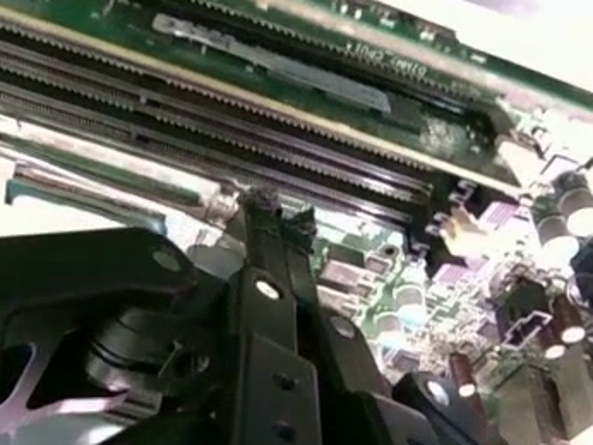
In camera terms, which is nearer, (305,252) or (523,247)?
(305,252)

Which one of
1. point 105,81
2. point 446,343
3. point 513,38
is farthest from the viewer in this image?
point 446,343

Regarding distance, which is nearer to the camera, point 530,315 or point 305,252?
point 305,252

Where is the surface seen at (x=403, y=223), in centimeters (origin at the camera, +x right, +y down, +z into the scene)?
(2.6, 0.1, 17.3)

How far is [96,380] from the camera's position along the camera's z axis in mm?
103

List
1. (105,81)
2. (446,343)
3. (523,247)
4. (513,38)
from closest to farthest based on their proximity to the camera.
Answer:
(513,38), (105,81), (523,247), (446,343)

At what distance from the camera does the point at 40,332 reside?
8.9cm

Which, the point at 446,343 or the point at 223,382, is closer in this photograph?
the point at 223,382

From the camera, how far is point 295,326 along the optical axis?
12.6 centimetres

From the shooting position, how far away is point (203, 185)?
171mm

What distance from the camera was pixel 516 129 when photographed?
6.29 inches

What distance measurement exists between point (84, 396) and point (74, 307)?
0.02m

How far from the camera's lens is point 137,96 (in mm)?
153

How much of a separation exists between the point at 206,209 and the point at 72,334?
0.07 metres

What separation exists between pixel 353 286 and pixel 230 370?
10.5 cm

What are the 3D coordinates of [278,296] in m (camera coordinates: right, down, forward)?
(-0.003, 0.014, 0.125)

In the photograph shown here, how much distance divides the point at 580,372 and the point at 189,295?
13.4 cm

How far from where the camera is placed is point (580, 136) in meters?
0.16

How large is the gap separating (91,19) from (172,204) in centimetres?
6.2

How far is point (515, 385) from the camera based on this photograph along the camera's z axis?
0.21 metres

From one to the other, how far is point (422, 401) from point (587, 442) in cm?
10.0

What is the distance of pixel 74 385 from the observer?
3.93 inches

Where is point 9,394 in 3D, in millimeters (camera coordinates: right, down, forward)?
(-39, 23, 87)
